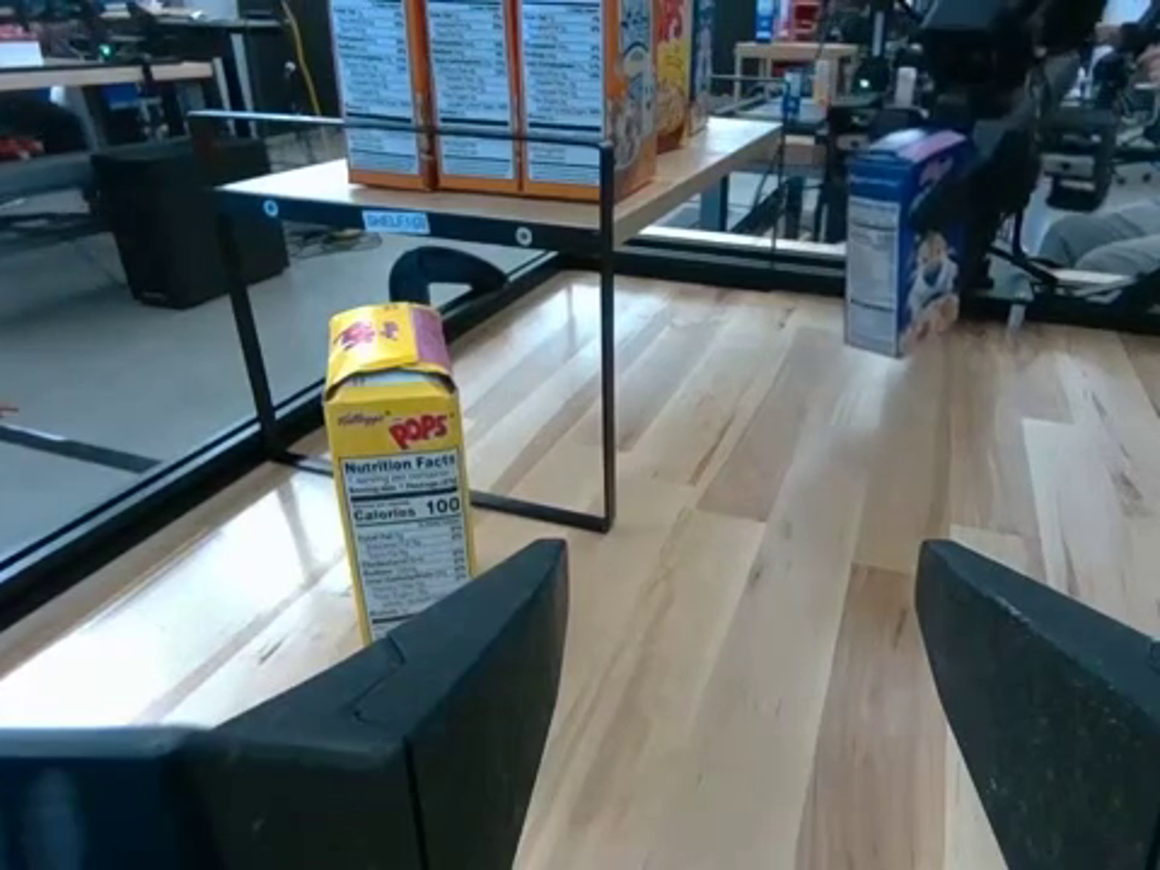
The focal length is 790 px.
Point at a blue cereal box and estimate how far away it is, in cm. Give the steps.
Pixel: (909, 167)
Edges: (890, 353), (914, 130)
Span in the image = √((914 - 890)² + (353 - 130)²) = 224 px
Physical span ≈ 13.2 cm
Depth = focal length × physical span / span in the image = 790 × 13.2 / 224 = 46.6 cm
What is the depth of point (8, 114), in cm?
290.6
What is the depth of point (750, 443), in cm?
47.0
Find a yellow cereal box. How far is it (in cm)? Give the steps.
Pixel: (390, 402)
Edges: (337, 479), (463, 458)
Span in the image = √((463 - 337)² + (479 - 458)²) = 128 px
Physical span ≈ 3.9 cm
Depth = focal length × physical span / span in the image = 790 × 3.9 / 128 = 24.1 cm
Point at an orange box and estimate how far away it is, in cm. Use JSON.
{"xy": [588, 37], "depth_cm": 31.9}
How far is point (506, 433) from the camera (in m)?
0.474
